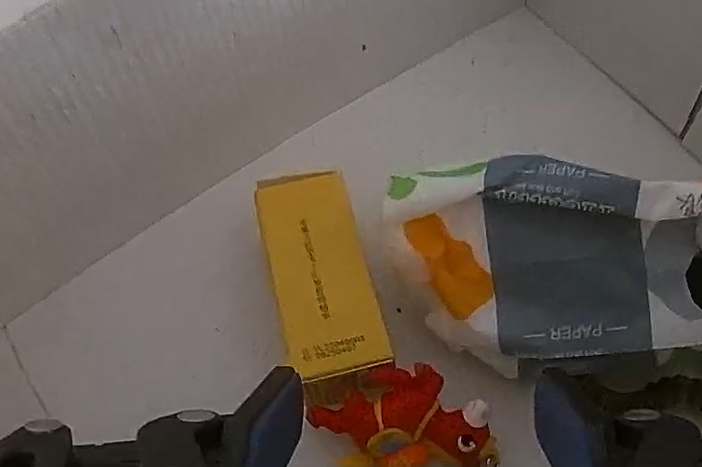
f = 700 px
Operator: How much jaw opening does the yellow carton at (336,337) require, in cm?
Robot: ~2.9 cm.
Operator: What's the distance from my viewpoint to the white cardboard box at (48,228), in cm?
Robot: ~21.7 cm.
